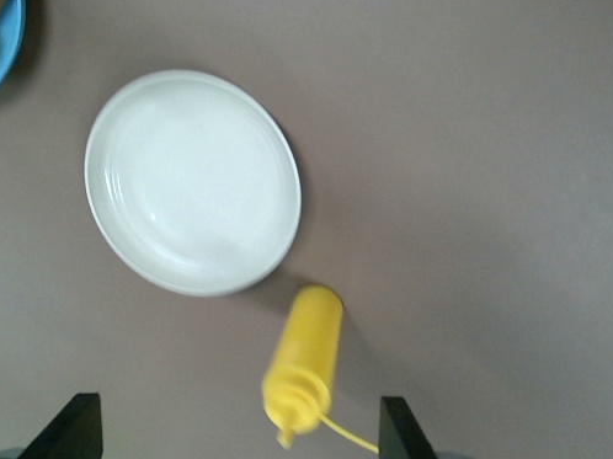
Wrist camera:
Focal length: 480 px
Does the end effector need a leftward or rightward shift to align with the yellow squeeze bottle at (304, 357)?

right

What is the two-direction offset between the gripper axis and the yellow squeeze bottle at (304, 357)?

33 millimeters to the right, then 51 millimeters down

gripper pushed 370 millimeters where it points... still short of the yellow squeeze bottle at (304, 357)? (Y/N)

N

